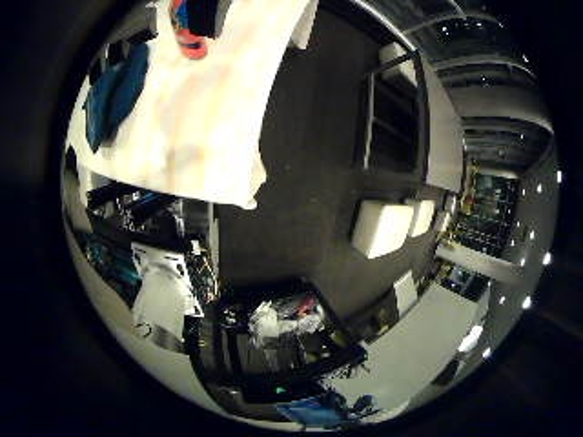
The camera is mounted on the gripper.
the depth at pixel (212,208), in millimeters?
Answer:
I'd say 483 millimeters.
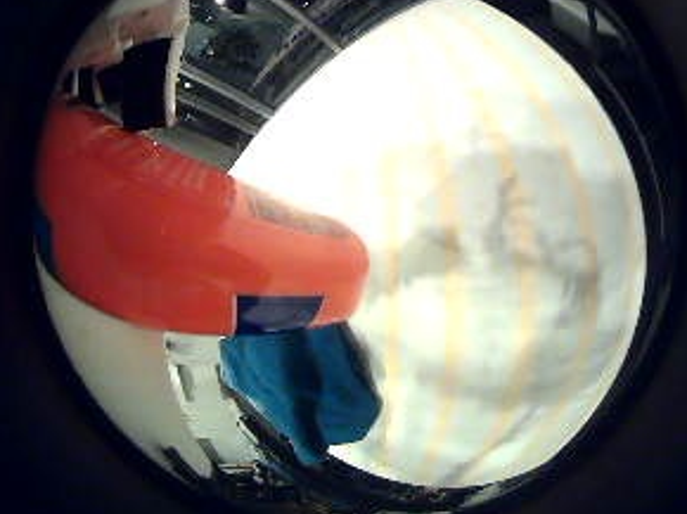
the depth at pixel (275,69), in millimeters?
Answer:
I'd say 1452 millimeters.
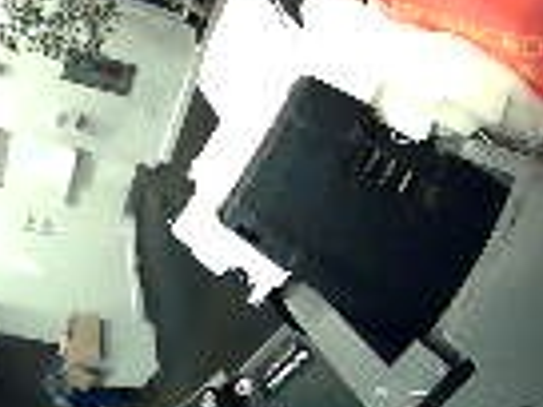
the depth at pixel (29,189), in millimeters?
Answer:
I'd say 3006 millimeters.
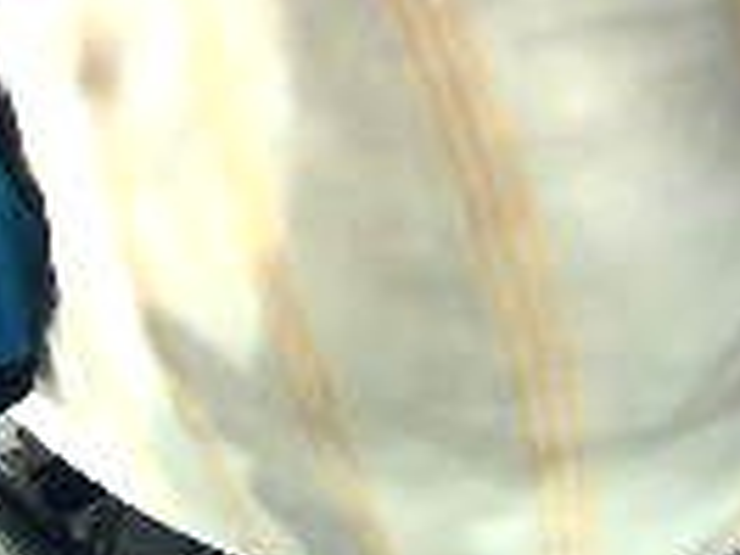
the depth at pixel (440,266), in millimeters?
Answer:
I'd say 111 millimeters.
